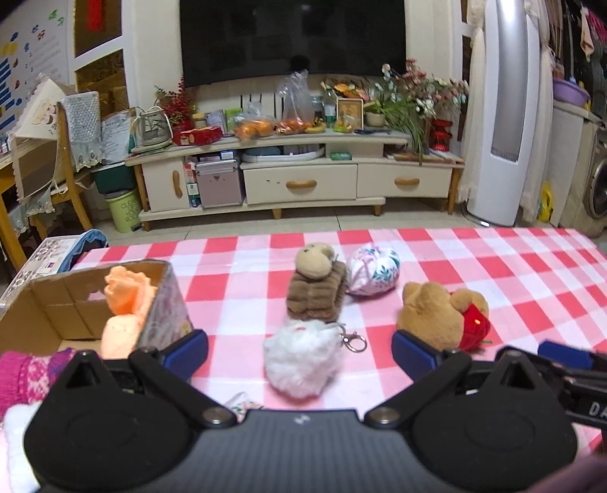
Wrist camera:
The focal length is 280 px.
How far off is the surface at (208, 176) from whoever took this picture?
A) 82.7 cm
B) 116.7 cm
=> B)
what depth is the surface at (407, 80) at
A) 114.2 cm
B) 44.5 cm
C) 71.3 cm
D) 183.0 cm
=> A)
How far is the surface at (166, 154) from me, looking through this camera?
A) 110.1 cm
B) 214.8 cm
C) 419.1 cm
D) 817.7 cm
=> A)
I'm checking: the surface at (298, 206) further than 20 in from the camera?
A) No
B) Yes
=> B)
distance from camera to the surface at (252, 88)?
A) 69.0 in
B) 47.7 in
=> B)
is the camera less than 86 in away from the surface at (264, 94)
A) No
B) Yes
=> B)
